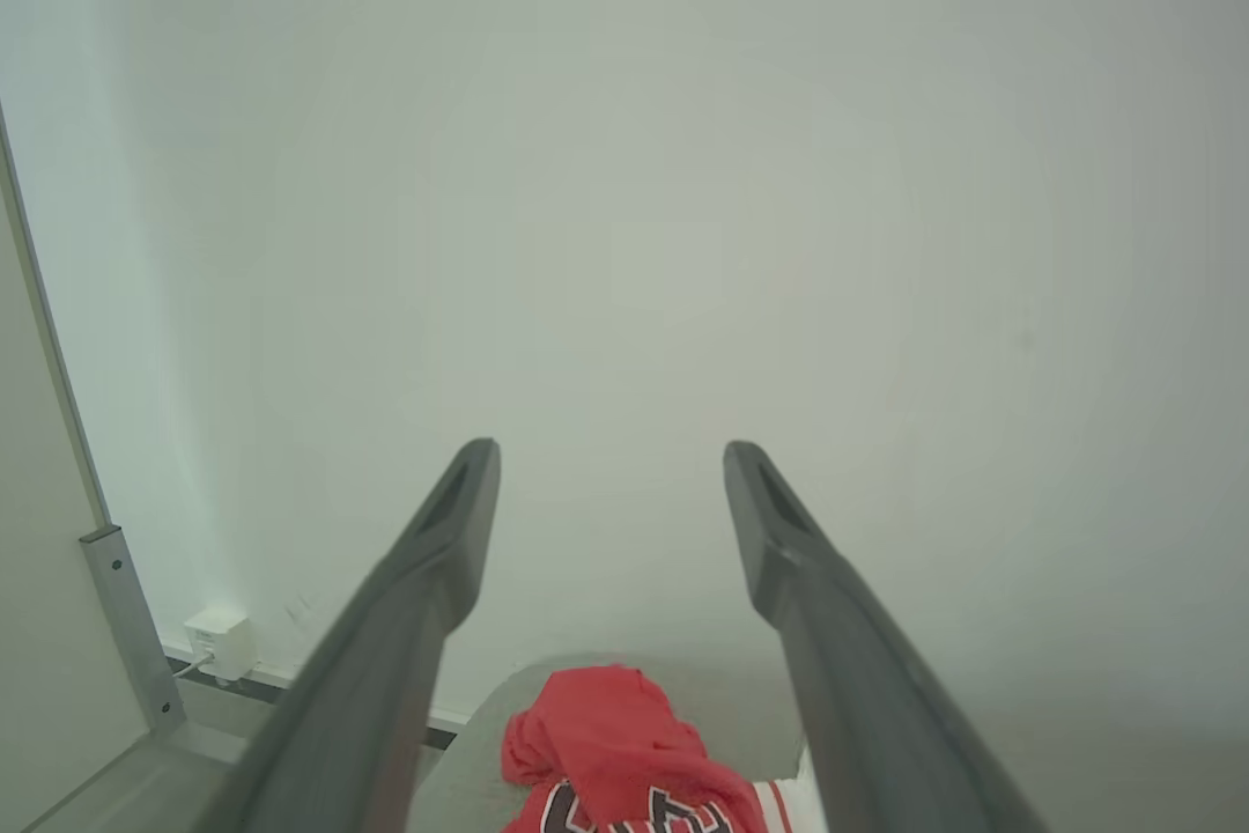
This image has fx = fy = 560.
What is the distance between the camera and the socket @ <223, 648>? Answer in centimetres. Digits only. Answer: 83.5
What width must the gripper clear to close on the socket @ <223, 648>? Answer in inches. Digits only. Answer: 3.7
